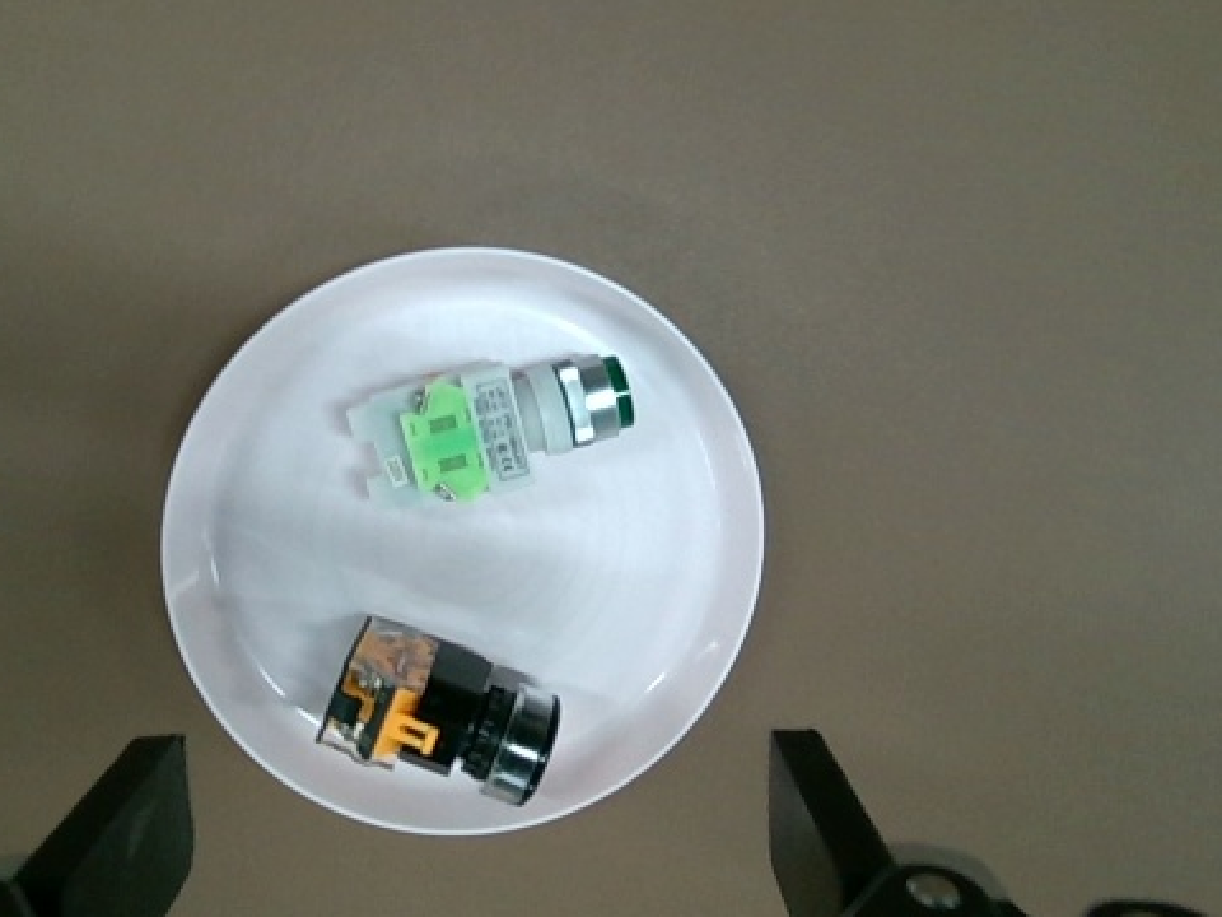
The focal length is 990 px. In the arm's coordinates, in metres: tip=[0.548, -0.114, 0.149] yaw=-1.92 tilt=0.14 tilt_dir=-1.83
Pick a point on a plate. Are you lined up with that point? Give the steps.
Plate: at (602, 579)
Going straight down, the gripper lands at: (439, 529)
Offset right in the picture: about 0.053 m
Offset up in the picture: about -0.019 m
Picture right, in the arm's axes = (cos(yaw), sin(yaw)) = (cos(-1.92), sin(-1.92)) = (-0.342, -0.940)
Picture up, in the arm's axes = (-sin(yaw), cos(yaw)) = (0.940, -0.342)
Move = offset right * picture right + offset up * picture up = 0.053 * (-0.342, -0.940) + (-0.019) * (0.940, -0.342) = (-0.036, -0.043) m
Goal = tip + move = (0.548, -0.114) + (-0.036, -0.043) = (0.512, -0.157) m
Distance to move = sqrt((-0.036)^2 + (-0.043)^2) = 0.056 m
Lined up (within 0.02 m)? 0.056 >= 0.02, so no
